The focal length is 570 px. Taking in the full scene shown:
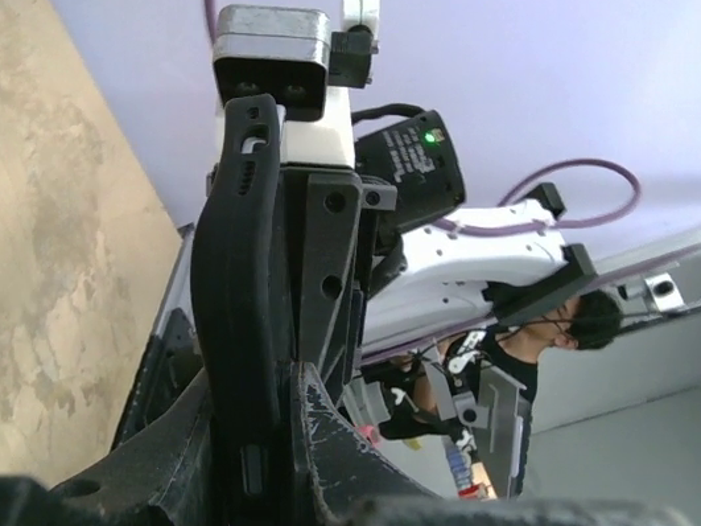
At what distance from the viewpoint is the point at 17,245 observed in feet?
1.390

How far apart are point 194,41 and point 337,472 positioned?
2.346 ft

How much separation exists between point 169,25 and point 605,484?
3.341m

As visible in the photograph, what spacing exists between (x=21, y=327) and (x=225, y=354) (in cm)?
37.7

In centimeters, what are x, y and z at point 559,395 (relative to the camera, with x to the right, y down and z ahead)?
(120.8, 77.9, 343.1)

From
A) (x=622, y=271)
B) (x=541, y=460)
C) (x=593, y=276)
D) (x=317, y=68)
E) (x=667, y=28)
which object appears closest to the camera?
(x=317, y=68)

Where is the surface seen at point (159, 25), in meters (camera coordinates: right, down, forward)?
(-0.236, -0.292, 0.683)

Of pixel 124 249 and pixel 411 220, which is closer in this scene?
pixel 411 220

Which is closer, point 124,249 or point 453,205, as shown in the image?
point 453,205

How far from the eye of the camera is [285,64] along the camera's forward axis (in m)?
0.205

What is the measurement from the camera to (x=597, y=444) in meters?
3.370

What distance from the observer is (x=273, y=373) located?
0.323 feet

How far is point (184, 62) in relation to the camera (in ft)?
2.321

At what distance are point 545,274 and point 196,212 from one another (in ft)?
1.671

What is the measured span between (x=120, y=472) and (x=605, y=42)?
2.639 ft

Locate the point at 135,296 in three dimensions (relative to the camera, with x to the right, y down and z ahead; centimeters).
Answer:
(-23.3, 3.6, 59.2)

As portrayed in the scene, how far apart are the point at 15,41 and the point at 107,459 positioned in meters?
0.585

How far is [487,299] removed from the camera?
0.549m

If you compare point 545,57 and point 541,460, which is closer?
point 545,57

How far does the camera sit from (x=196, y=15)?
681 millimetres

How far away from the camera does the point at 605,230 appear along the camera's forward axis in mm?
891

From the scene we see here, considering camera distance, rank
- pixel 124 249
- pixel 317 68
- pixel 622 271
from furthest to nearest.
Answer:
pixel 622 271
pixel 124 249
pixel 317 68

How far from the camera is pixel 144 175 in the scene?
736 mm
